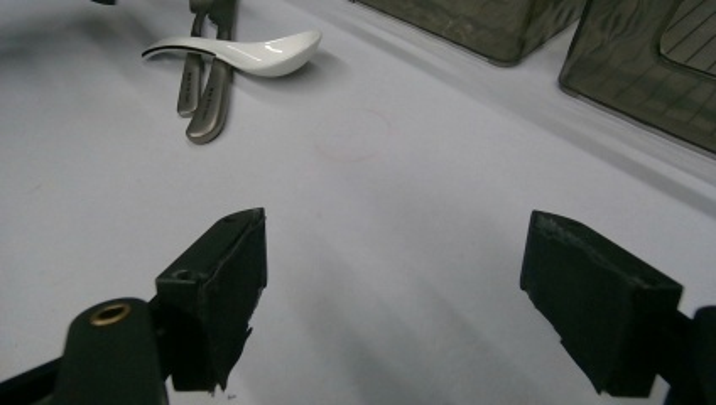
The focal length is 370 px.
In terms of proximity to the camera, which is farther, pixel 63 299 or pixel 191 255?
pixel 63 299

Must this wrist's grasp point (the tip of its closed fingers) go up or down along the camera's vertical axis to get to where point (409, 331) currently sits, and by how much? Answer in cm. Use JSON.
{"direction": "down", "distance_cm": 3.7}

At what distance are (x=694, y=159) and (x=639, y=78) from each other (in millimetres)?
42

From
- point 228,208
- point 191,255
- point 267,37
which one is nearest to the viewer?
point 191,255

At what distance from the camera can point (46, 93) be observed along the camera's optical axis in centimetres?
24.2

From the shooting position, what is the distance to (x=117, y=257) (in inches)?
6.05

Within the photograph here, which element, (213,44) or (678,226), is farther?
(213,44)

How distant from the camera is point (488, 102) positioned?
191mm

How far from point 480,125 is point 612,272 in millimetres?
126

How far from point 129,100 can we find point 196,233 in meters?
0.13

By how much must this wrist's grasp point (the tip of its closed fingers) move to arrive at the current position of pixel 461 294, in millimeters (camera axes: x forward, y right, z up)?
(17, 28, -26)

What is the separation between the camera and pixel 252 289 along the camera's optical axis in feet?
0.27

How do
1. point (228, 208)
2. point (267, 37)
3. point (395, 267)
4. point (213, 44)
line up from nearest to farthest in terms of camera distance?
point (395, 267)
point (228, 208)
point (213, 44)
point (267, 37)

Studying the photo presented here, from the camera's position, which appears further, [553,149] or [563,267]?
[553,149]

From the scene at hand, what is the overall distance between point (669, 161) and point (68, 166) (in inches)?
11.46

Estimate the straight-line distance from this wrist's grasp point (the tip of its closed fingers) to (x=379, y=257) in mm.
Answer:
33

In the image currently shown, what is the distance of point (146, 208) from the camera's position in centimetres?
16.9

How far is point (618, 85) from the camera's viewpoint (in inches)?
6.60

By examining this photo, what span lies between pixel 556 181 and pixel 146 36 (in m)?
0.30

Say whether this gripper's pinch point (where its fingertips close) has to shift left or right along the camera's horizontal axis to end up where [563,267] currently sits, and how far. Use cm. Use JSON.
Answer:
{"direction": "right", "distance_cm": 3.6}

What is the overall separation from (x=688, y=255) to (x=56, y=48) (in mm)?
406

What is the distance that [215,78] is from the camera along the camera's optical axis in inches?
8.66

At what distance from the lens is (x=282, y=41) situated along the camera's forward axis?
8.44 inches

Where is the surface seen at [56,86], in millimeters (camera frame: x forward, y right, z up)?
(245, -203, 78)

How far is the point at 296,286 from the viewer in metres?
0.14

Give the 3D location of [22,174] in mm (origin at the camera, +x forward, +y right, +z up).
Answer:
(193, -177, 15)

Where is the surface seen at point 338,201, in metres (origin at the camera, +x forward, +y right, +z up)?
(0.160, -0.008, 0.000)
